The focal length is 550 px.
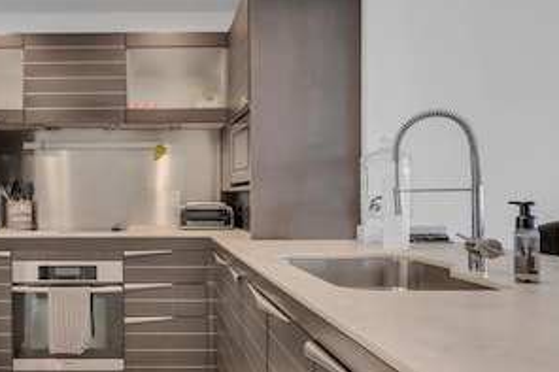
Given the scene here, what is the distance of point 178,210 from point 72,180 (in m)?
0.78

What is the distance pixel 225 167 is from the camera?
3742 mm

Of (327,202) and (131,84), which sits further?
(131,84)

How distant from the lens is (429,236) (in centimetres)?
263

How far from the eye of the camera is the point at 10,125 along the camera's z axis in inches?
131

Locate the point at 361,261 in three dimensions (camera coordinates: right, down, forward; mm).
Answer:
(280, 277, 2143)

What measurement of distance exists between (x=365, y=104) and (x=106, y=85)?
1.65 metres

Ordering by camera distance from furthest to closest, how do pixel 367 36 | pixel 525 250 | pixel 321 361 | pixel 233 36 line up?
pixel 233 36
pixel 367 36
pixel 525 250
pixel 321 361

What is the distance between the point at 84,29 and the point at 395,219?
8.39 ft

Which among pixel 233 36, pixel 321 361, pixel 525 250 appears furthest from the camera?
pixel 233 36

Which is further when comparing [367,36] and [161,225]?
[161,225]

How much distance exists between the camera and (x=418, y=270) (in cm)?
200

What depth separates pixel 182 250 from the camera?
3.14 m

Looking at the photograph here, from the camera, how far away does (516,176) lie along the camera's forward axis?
296 centimetres

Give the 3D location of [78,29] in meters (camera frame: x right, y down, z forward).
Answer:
(-1.41, -1.11, 3.67)

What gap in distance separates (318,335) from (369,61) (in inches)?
75.5

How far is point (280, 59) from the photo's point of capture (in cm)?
279

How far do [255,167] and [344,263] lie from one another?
2.68 feet

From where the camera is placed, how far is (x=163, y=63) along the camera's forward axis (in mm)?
3597

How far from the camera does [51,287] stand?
2.97 m

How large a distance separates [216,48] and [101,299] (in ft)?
5.84

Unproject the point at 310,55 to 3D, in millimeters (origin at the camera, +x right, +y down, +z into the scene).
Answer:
(131, -643, 2821)

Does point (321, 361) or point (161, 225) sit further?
point (161, 225)
